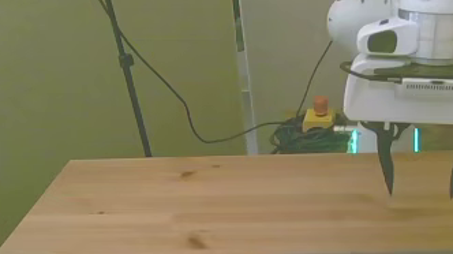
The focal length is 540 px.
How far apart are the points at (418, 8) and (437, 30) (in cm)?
3.0
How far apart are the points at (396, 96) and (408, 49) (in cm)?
6.0
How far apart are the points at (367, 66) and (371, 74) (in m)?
0.015
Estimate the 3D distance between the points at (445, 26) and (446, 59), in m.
0.034
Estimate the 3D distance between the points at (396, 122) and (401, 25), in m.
0.112
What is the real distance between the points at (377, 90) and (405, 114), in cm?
4.3
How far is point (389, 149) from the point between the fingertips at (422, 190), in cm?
7.3
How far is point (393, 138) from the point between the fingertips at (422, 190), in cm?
8.3
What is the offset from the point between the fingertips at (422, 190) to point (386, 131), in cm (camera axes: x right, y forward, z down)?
-5.0, -3.9, -6.9
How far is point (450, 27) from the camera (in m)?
0.543
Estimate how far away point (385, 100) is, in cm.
61.1
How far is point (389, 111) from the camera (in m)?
0.615
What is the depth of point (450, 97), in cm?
59.9
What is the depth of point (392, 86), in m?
0.605
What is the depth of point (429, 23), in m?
0.545
